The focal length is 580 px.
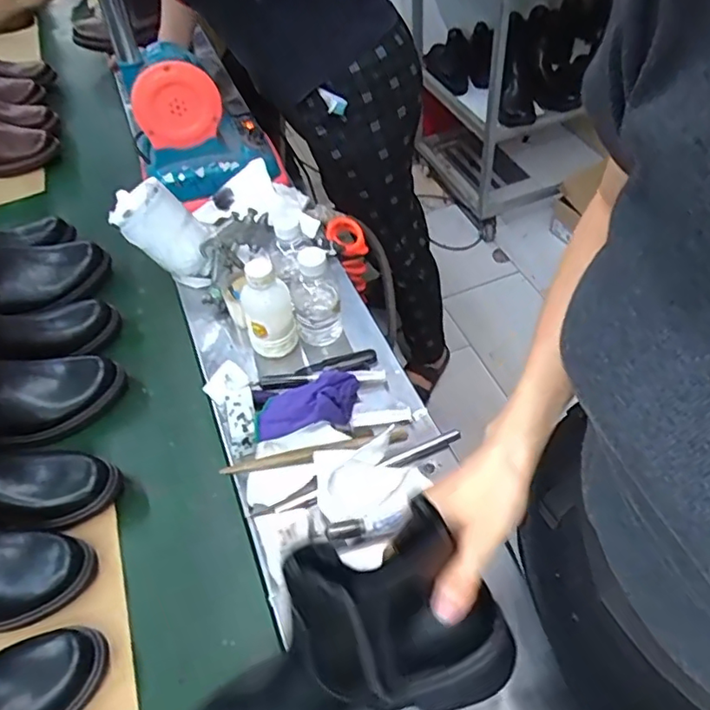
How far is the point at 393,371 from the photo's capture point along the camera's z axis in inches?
28.29

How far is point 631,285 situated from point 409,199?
1069 mm

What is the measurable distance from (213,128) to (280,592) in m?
0.701

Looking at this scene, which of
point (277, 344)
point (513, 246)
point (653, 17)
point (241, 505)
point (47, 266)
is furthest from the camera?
point (513, 246)

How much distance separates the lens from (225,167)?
3.080ft

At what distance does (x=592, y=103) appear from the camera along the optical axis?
30.4 cm

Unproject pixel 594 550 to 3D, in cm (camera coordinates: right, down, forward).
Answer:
(15.1, 12.3, 36.7)

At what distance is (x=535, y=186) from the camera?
2107 millimetres

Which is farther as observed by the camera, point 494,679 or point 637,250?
point 494,679

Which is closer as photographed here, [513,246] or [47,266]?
[47,266]

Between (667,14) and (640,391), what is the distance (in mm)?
141

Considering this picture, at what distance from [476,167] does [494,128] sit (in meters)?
0.641

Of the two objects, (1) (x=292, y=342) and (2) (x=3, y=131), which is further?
(2) (x=3, y=131)

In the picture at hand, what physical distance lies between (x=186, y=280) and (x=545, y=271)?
4.605 feet

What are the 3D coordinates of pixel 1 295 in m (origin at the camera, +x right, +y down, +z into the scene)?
(-0.499, -0.084, 0.822)

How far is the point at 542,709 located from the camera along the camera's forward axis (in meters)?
0.489

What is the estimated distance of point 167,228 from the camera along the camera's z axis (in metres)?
0.758

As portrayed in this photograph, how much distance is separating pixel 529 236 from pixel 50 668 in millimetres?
1873

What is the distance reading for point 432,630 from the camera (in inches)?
14.96

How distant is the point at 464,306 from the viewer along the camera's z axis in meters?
1.859

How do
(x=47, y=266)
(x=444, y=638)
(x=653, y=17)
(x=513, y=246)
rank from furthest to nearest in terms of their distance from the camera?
(x=513, y=246), (x=47, y=266), (x=444, y=638), (x=653, y=17)

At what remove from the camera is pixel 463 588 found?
1.221 feet

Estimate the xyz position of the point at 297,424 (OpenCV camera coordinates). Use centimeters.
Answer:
(-6.1, 7.3, 61.8)
